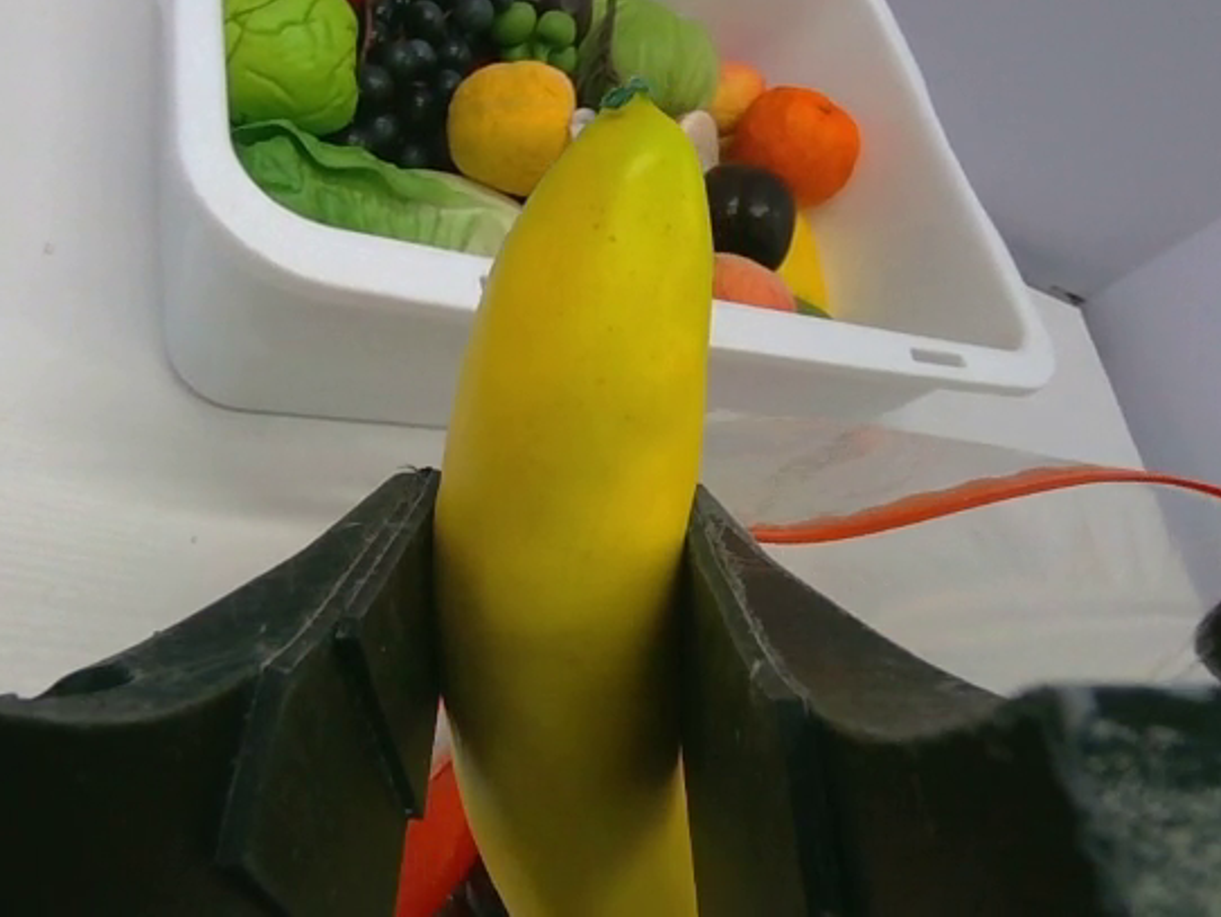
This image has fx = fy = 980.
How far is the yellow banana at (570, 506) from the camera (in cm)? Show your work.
Actual span ~ 2.9 cm
Opposite edges: (438, 501), (690, 511)
Apparent span = sqrt((690 - 438)**2 + (511 - 501)**2) = 252 px
Distance from the camera = focal length * actual span / apparent span = 980 * 2.9 / 252 = 11.3 cm
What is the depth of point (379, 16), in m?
0.45
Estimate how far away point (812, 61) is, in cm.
62.9
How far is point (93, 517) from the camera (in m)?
0.35
